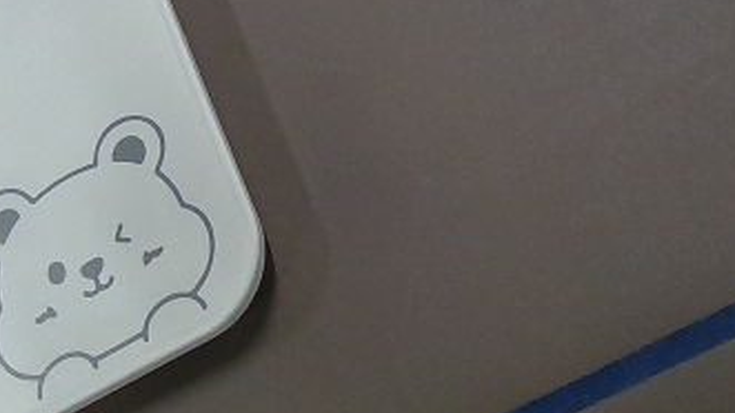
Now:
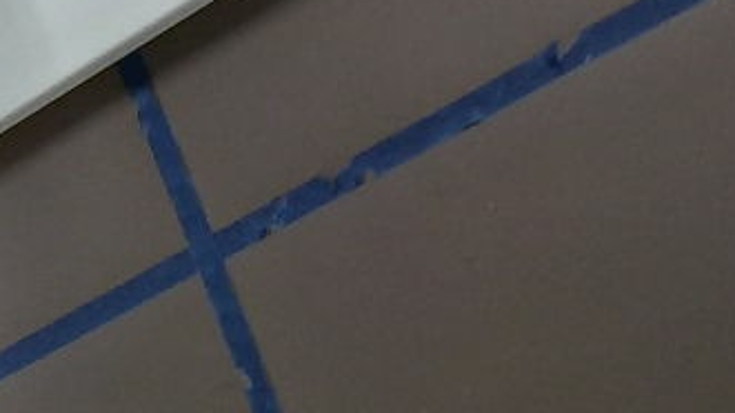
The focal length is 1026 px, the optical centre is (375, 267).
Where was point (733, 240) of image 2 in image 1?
out of view
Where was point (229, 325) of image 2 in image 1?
out of view
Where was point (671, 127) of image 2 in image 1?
out of view
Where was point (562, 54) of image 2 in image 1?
out of view
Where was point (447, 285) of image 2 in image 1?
out of view
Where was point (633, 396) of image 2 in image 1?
out of view
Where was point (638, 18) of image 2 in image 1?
out of view
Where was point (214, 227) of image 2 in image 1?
out of view
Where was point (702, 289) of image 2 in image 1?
out of view
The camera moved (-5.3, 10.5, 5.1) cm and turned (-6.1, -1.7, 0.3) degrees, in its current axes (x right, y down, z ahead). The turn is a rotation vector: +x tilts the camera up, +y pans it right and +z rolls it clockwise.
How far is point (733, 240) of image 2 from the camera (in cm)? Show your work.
Match in image 1: out of view, so can't triangulate
Depth by eye ≈ 28.3 cm
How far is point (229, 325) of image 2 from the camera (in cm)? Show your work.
Match in image 1: out of view, so can't triangulate
Depth by eye ≈ 33.6 cm
